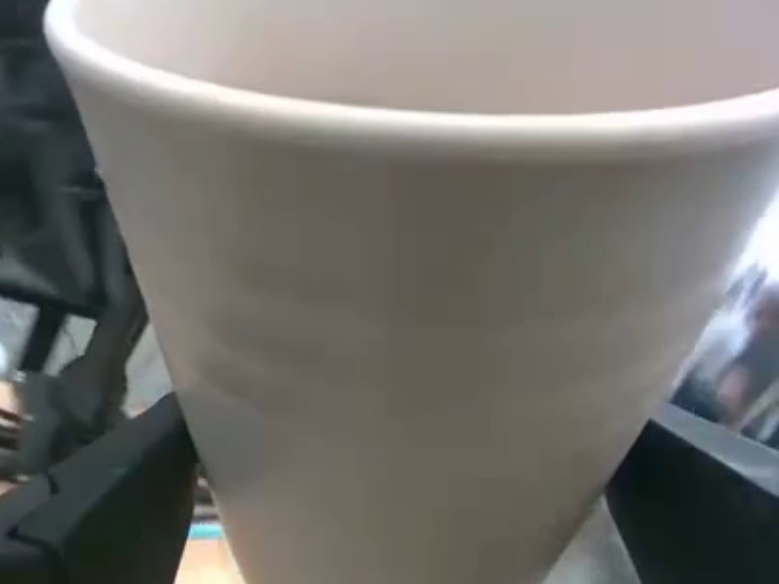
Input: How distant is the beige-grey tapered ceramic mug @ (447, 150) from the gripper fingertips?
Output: roughly 7.4 centimetres
